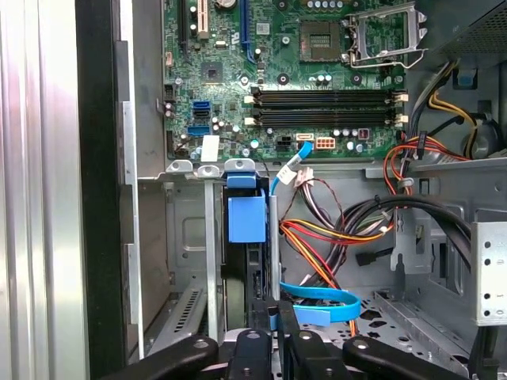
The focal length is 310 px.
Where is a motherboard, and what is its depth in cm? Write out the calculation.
Position in the image: (259, 77)
Edge pixels: (164, 80), (403, 80)
Span in pixels = 403 − 164 = 239 px
True span ≈ 24.2 cm
Distance from the camera = focal length × true span / span in pixels = 310 × 24.2 / 239 = 31.4 cm
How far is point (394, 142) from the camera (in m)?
0.321
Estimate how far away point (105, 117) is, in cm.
15.9
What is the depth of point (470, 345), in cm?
23.2
